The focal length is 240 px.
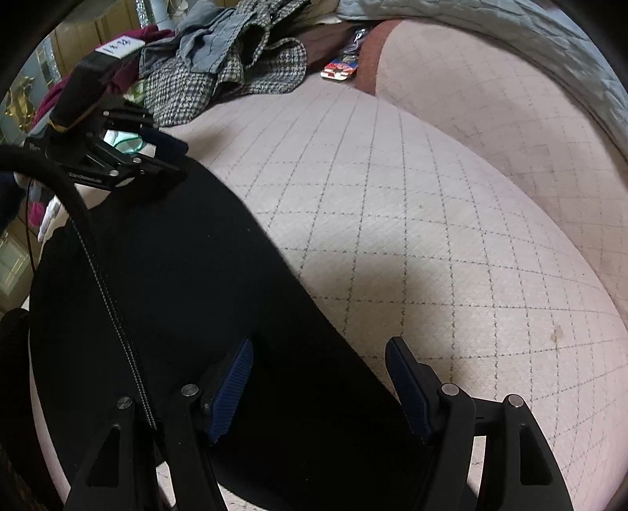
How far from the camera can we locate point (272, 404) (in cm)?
11.7

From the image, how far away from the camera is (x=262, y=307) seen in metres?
0.149

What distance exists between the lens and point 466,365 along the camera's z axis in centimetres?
13.0

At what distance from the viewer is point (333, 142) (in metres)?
0.246

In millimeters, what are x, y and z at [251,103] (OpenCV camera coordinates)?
(-110, -297, 325)

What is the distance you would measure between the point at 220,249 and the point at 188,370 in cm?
8.9

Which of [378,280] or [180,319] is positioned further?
[378,280]

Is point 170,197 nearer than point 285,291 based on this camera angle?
No

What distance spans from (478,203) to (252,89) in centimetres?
42.4

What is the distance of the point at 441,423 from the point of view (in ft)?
0.198

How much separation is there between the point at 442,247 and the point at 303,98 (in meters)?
0.339

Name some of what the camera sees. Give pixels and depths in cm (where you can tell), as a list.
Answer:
- pants (176,275): 15.3 cm
- grey quilted blanket (523,29)

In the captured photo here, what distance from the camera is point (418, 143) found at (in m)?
0.250

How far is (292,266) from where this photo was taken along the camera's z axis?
0.172 meters

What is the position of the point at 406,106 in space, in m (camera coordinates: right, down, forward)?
(0.150, -0.284, 0.306)

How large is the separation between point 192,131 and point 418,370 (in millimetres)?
413

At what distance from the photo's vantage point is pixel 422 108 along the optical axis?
0.285 meters

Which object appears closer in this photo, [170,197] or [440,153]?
[170,197]
